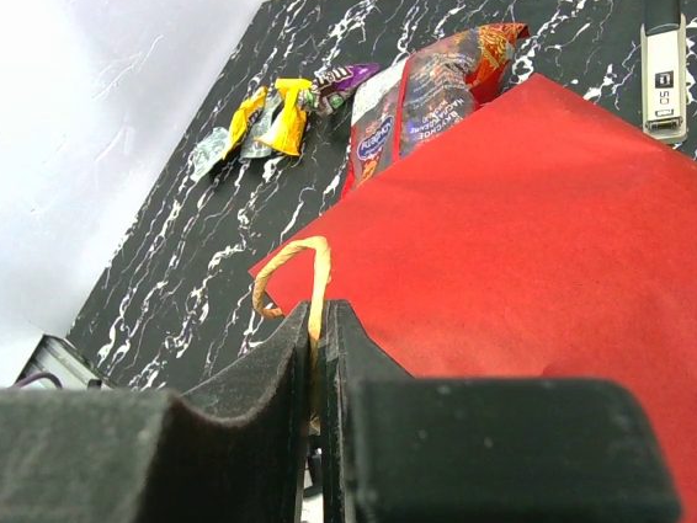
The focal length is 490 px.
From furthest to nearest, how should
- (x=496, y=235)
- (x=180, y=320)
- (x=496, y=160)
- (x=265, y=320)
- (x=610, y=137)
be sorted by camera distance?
(x=180, y=320) > (x=265, y=320) > (x=496, y=160) > (x=610, y=137) > (x=496, y=235)

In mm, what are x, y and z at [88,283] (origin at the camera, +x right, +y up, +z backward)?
(-438, -37, -809)

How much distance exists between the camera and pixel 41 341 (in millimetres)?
793

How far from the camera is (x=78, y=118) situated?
73.7 cm

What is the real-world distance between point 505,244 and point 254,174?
1.627 ft

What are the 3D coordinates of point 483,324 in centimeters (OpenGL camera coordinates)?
(6.3, -2.9, -22.9)

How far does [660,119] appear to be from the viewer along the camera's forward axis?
395 mm

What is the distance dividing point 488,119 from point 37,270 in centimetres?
71.5

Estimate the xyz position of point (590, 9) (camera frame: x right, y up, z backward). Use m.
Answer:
(0.263, 0.274, -0.517)

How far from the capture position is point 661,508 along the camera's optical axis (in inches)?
1.11

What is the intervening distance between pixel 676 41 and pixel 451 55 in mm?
189

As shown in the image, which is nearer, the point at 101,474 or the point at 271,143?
the point at 101,474

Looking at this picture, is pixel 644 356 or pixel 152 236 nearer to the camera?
pixel 644 356

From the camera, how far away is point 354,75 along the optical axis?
635 mm

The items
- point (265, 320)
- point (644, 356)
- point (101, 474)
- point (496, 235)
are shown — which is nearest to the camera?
point (101, 474)

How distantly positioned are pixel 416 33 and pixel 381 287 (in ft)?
1.65

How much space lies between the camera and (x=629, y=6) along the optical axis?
49.2cm

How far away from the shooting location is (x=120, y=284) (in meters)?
0.75

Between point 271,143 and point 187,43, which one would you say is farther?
point 187,43

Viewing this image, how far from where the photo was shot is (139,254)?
75.5 cm

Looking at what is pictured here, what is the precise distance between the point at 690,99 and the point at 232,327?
0.52 meters

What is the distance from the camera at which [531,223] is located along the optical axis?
27.1cm

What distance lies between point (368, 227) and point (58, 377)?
650mm
